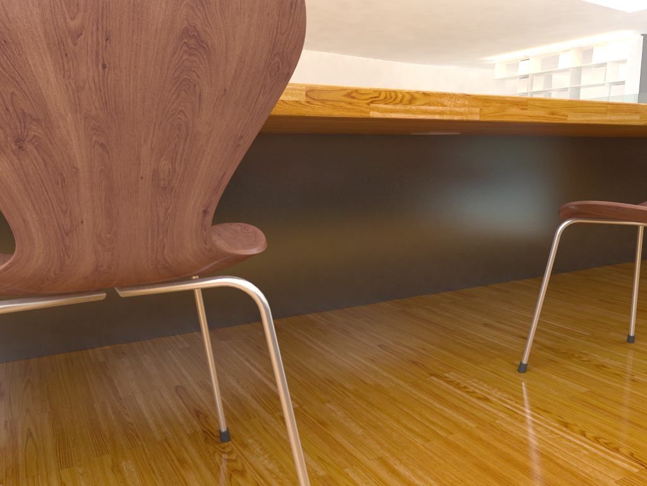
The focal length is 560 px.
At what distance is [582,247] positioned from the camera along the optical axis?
7.77 ft

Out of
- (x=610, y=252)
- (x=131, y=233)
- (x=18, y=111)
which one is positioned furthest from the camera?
(x=610, y=252)

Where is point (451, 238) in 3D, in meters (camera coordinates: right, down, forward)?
(0.46, -0.01, 2.01)

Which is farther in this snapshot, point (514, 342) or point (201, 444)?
point (514, 342)

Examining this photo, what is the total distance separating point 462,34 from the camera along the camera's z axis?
30.3 ft

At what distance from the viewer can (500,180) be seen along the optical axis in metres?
2.09

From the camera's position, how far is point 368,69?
11.4 meters

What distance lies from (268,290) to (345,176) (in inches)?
17.0

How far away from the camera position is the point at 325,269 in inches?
69.8

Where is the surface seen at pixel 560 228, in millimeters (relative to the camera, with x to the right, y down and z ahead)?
(520, -31, 1229)

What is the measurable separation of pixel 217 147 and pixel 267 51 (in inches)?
4.3

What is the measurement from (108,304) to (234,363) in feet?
1.27

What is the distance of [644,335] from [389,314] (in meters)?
0.71

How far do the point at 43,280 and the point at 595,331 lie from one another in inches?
58.2

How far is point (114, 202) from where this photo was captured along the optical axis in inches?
20.9

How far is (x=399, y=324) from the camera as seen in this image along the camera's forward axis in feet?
5.42

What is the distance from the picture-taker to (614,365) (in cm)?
133

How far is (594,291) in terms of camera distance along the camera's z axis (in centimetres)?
202

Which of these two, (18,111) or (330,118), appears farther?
(330,118)

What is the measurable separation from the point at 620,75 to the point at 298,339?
9750 millimetres

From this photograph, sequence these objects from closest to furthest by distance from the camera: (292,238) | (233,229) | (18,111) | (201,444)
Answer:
(18,111), (233,229), (201,444), (292,238)

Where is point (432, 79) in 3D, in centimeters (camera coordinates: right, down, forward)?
(238, -356, 1221)

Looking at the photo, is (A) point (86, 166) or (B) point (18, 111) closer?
(B) point (18, 111)
